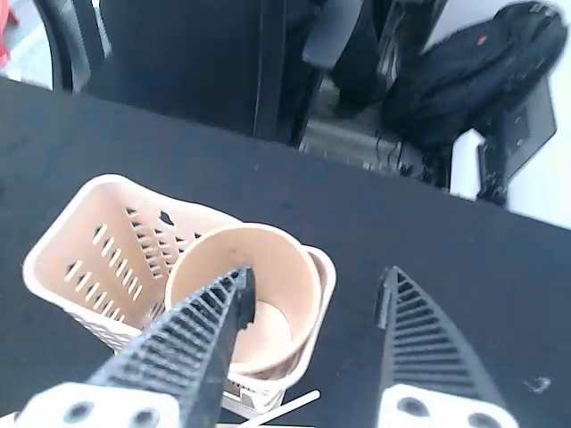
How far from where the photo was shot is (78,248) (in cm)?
24.7

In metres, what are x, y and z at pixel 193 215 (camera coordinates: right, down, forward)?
(-0.054, 0.004, 0.253)

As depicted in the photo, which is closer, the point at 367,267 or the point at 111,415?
the point at 111,415

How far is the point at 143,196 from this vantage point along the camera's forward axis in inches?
10.05

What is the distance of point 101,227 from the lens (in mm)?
263

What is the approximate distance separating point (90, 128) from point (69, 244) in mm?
251

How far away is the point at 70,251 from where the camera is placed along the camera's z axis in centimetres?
24.1

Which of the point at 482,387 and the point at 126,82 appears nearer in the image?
the point at 482,387

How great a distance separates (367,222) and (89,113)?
1.089 feet

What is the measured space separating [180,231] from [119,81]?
516 mm

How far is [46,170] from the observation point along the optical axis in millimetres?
412

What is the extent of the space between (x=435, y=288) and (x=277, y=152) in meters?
0.213

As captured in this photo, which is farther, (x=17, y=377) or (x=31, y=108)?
(x=31, y=108)

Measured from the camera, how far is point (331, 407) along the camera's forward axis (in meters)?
0.316

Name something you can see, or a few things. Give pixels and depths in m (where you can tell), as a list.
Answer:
- backpack (474,70)
- basket (98,241): 0.261 m

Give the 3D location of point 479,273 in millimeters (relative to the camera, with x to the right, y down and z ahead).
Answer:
(186, 59, 379)

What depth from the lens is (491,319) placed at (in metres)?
0.357

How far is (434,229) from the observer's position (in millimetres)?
402
